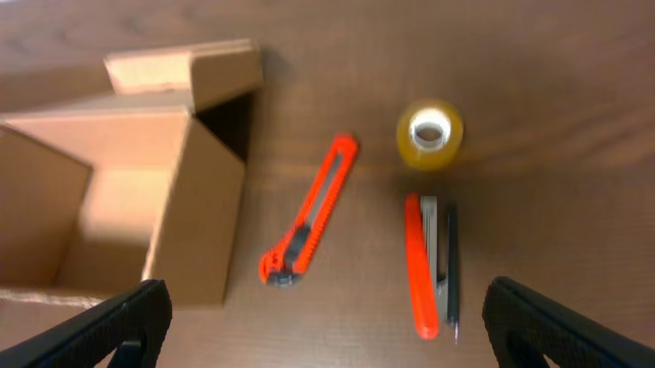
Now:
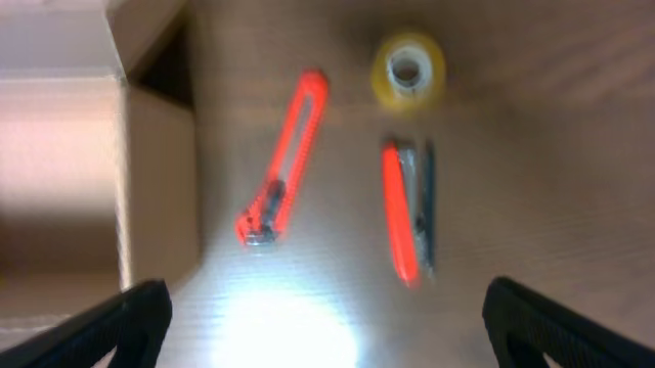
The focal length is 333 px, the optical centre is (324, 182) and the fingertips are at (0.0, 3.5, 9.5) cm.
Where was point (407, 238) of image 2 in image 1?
[428, 290]
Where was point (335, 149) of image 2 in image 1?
[360, 201]
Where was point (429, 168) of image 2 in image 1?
[452, 223]
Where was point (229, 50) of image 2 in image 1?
[282, 121]
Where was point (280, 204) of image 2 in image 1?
[304, 248]
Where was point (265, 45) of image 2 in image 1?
[311, 117]
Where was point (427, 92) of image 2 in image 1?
[446, 149]
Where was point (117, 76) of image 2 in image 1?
[188, 111]
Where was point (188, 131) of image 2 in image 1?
[238, 177]
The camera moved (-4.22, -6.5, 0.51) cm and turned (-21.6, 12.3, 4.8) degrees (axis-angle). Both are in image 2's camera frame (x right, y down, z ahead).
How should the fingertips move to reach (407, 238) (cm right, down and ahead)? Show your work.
Match in image 1: (428, 290)
Lens distortion: small
Without the rotation = (428, 290) rotated by (21.6, -12.3, -4.8) degrees = (353, 153)
Disparity in y = 153 - 238 = -85 px
Pixels from centre = 153 - 182 = -29 px
Depth = (focal length · move down - pixels from centre · move ahead) / disparity = (333 · (-6.5) - (-29) · 0.51) / (-85) = (-2164.5 - (-14.79)) / (-85) = -2149.71 / (-85) = 25.3 cm
Right of the camera = (x - centre x) · depth / focal length = (407 - 324) · 25.3 / 333 = 6.3 cm
Down from the camera = (y - centre y) · depth / focal length = (238 - 182) · 25.3 / 333 = 4.3 cm
Offset = (right, down, depth) - fingertips = (6.3, 4.3, 25.3) - (0.0, 3.5, 9.5) = (6.3, 0.8, 15.8) cm
Between the fingers? no
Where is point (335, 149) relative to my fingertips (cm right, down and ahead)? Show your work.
Match in image 1: (360, 201)
Lens distortion: small
Without the rotation = (360, 201) rotated by (21.6, -12.3, -4.8) degrees = (283, 71)
Disparity in y = 71 - 149 = -78 px
Pixels from centre = 71 - 182 = -111 px
Depth = (focal length · move down - pixels from centre · move ahead) / disparity = (333 · (-6.5) - (-111) · 0.51) / (-78) = (-2164.5 - (-56.61)) / (-78) = -2107.89 / (-78) = 27.0 cm
Right of the camera = (x - centre x) · depth / focal length = (335 - 324) · 27.0 / 333 = 0.9 cm
Down from the camera = (y - centre y) · depth / focal length = (149 - 182) · 27.0 / 333 = -2.7 cm
Offset = (right, down, depth) - fingertips = (0.9, -2.7, 27.0) - (0.0, 3.5, 9.5) = (0.9, -6.2, 17.5) cm
Between the fingers? no
